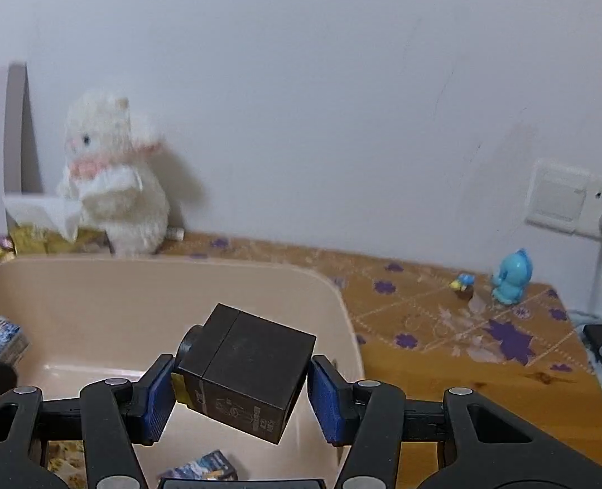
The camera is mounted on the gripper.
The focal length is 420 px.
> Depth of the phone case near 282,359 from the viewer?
No phone case in view
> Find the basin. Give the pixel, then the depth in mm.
145,267, 297 millimeters
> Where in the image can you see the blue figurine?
512,279
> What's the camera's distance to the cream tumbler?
Not in view
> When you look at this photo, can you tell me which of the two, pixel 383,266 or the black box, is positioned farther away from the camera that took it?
Pixel 383,266
